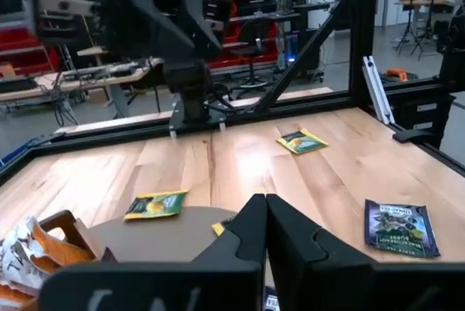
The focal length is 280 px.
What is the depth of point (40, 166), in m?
0.560
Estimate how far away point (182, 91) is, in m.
0.583
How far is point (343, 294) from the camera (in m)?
0.043
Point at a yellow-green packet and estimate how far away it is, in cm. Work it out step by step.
Position in the image: (154, 205)
Opposite edges: (129, 207), (181, 203)
Apparent span = √((181 − 129)² + (207 − 203)²) = 52 px
Real span ≈ 7.5 cm
Distance = focal length × real span / apparent span = 280 × 7.5 / 52 = 40.4 cm
